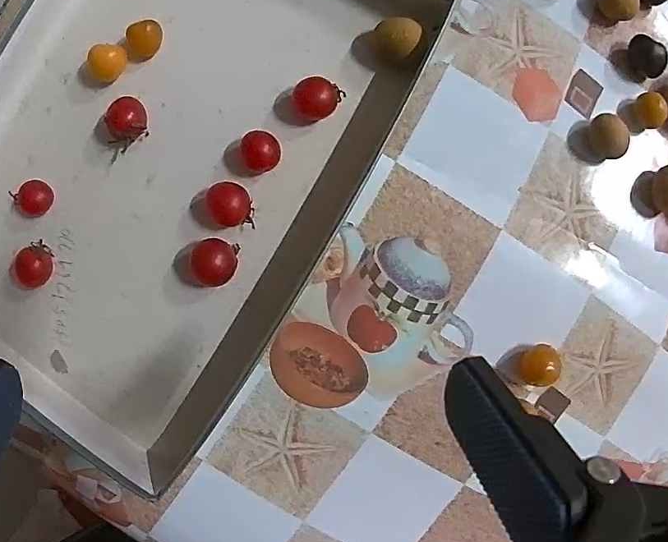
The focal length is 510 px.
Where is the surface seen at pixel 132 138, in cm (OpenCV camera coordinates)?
(-10.3, -6.8, 23.9)

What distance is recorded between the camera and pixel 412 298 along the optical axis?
26.1 centimetres

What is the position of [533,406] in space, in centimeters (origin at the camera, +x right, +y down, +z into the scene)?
(11.5, 7.7, 26.4)

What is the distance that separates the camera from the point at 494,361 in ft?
0.863

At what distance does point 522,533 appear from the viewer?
8.2 cm

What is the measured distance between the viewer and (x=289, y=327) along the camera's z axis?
26.1 centimetres

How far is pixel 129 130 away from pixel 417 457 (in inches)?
9.13

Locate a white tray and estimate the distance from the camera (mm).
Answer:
[113, 447], 243 mm

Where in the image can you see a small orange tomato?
(538,363)

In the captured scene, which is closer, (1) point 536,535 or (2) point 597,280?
(1) point 536,535

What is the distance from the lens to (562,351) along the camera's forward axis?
263 mm

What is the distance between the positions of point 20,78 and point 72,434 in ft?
0.695

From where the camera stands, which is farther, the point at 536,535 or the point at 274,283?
the point at 274,283

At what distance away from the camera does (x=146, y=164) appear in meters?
0.249

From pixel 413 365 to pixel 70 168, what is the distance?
0.707 feet

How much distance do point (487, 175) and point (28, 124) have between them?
0.263 meters

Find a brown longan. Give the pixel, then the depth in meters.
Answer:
(398, 39), 0.230 meters

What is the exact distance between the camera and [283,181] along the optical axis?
25.2cm

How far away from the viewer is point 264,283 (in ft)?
0.832

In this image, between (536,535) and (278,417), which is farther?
(278,417)
